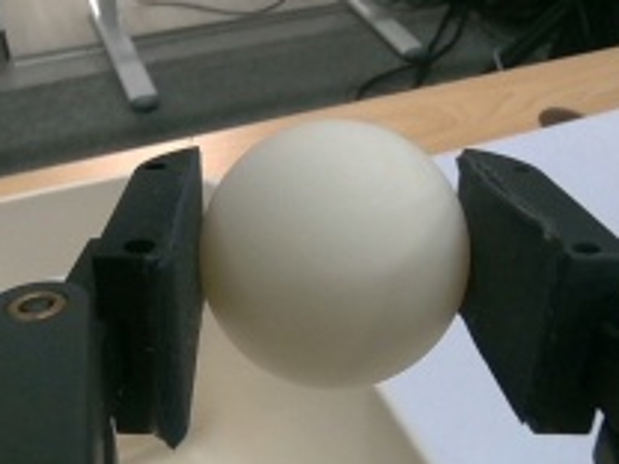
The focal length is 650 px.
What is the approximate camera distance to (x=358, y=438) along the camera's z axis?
0.177 meters

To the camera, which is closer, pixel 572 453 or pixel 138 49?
pixel 572 453

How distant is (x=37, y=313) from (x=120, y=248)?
13 mm

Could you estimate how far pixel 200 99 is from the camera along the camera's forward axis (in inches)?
65.13

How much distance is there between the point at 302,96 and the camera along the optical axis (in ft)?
5.626

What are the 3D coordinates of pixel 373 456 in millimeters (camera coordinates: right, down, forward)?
(17, 60, 170)

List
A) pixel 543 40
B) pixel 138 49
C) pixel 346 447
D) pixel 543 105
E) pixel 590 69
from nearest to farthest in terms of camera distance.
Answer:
pixel 346 447 < pixel 543 105 < pixel 590 69 < pixel 543 40 < pixel 138 49

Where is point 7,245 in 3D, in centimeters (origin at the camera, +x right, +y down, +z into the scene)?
(-9.3, 0.4, 19.6)

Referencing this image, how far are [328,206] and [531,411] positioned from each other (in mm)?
42

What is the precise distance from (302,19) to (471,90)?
1.542 metres

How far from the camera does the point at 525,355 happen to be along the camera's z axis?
90 mm

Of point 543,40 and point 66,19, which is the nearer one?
point 543,40

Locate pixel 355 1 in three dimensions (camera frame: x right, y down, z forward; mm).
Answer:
(143, -724, 2069)

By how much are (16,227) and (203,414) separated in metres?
0.133

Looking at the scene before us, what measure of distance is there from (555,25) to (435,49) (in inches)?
16.25

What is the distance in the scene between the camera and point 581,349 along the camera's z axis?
0.282 feet

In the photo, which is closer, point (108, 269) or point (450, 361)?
point (108, 269)

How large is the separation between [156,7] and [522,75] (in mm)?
1599

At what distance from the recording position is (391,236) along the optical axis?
0.333ft

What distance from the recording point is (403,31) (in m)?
1.958

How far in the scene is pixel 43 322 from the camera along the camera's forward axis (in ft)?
0.235

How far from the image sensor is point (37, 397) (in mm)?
61

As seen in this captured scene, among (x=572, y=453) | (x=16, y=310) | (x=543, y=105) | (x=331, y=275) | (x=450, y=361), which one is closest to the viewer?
(x=16, y=310)
